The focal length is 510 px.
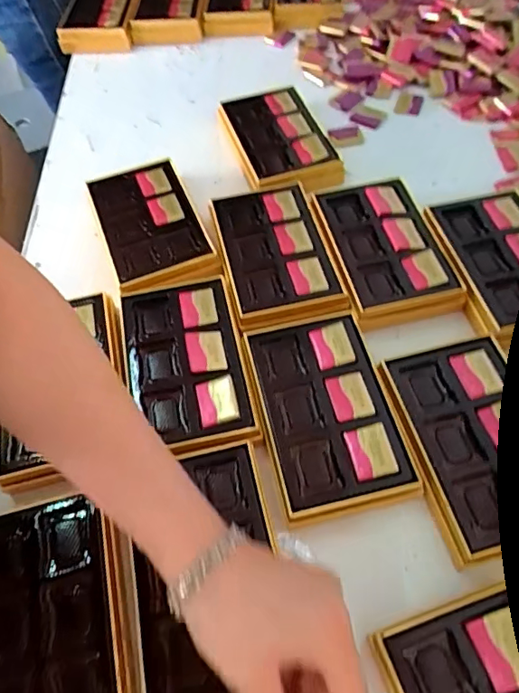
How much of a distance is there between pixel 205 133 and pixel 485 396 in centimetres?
46.7

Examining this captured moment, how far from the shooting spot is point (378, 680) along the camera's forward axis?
0.33 metres

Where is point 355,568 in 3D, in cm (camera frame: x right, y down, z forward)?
(7.2, 16.5, 38.1)

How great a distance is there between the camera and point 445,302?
0.47 meters

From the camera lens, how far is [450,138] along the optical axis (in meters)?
0.64

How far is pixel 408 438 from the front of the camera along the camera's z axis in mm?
397

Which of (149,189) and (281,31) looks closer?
(149,189)

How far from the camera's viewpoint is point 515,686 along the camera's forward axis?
306 mm

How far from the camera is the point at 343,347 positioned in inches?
17.39

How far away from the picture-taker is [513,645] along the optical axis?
317mm

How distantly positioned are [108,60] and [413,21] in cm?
47.6

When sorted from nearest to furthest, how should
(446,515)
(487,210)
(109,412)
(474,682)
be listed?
(109,412) → (474,682) → (446,515) → (487,210)

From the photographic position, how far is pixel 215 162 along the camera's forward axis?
0.62 m

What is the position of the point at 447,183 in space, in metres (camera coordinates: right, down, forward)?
(0.218, -0.189, 0.594)

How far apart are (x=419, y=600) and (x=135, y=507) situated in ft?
0.74

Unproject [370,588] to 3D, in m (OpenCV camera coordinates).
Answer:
(0.081, 0.177, 0.375)

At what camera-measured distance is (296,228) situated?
0.52 meters

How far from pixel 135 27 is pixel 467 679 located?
90.6 cm

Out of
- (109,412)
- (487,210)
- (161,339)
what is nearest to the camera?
(109,412)

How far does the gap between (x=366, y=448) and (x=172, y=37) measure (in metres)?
0.73

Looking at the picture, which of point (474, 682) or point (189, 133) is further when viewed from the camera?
point (189, 133)

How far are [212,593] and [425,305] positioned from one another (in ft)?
1.08

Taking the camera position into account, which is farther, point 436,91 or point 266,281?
point 436,91
